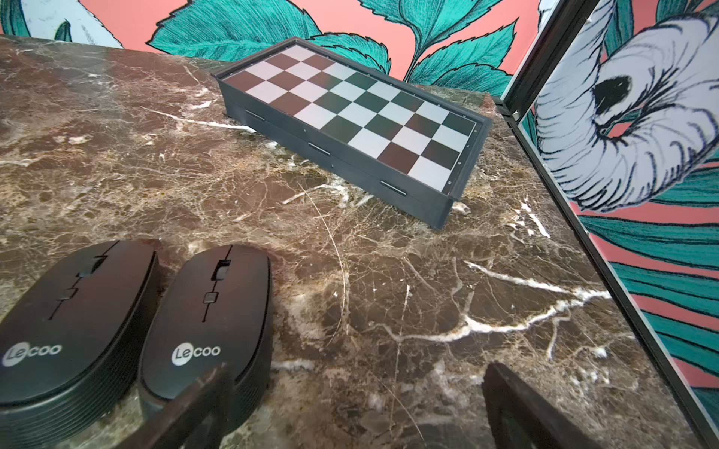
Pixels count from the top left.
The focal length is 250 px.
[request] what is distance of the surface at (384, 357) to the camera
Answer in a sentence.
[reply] Seen from the camera, the surface at (384, 357) lies at a depth of 15.5 centimeters.
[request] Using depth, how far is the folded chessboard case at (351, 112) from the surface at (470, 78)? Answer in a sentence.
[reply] From the folded chessboard case at (351, 112) to the surface at (470, 78) it is 27.3 centimeters.
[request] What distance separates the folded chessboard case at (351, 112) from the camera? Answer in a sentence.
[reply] The depth of the folded chessboard case at (351, 112) is 23.4 centimeters.
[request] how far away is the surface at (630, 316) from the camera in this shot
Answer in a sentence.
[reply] The surface at (630, 316) lies at roughly 24.2 centimeters from the camera.
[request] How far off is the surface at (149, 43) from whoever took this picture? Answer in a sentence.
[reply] The estimated depth of the surface at (149, 43) from the camera is 34.4 centimeters.
